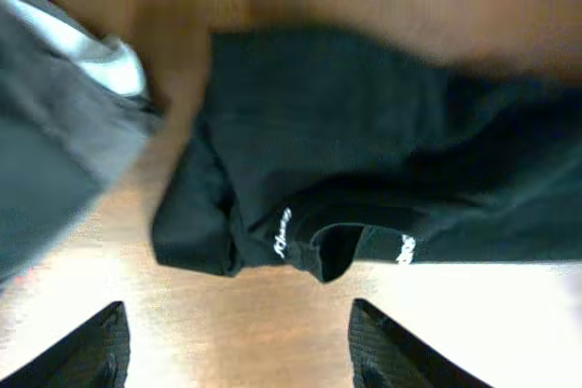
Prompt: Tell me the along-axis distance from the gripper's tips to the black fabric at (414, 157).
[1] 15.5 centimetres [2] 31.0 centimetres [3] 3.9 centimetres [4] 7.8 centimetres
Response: 1

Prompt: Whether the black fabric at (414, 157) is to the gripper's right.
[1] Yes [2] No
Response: 1

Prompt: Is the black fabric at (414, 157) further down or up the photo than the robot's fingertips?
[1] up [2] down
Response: 1

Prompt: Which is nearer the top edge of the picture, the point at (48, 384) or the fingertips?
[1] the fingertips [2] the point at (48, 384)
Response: 1

